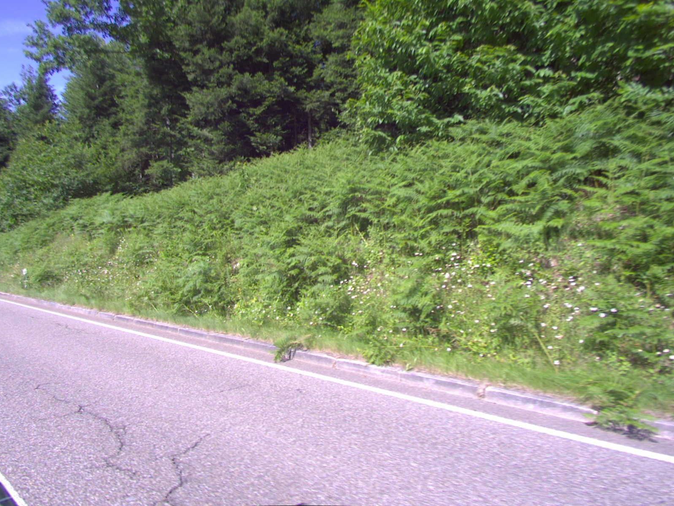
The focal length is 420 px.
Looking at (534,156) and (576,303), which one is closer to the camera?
(576,303)

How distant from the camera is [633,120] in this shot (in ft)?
20.3

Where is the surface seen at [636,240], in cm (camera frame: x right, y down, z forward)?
(360, -14, 538)

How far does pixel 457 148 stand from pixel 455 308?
3.28 meters

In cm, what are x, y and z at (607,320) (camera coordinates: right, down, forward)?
(302, 73, 498)

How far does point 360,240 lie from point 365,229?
1.45 feet

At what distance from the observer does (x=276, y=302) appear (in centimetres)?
799

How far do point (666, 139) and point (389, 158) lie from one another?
4.64 metres

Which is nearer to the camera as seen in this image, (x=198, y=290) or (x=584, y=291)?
(x=584, y=291)

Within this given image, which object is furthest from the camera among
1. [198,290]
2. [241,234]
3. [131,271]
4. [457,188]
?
[131,271]

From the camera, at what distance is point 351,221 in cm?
875

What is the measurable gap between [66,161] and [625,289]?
2949 cm

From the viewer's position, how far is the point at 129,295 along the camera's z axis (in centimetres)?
984

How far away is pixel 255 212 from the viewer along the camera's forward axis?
1126 cm

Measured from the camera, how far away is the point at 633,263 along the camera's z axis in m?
5.21

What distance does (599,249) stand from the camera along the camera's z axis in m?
5.69

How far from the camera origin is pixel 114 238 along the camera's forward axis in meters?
14.8

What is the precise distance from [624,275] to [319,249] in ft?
17.1

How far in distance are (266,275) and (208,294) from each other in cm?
132

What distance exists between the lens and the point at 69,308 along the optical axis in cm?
1185

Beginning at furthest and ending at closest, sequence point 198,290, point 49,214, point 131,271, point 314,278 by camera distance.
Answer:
point 49,214 → point 131,271 → point 198,290 → point 314,278

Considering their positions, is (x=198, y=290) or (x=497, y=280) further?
(x=198, y=290)

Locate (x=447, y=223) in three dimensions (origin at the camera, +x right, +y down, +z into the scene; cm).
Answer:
(164, -43, 641)
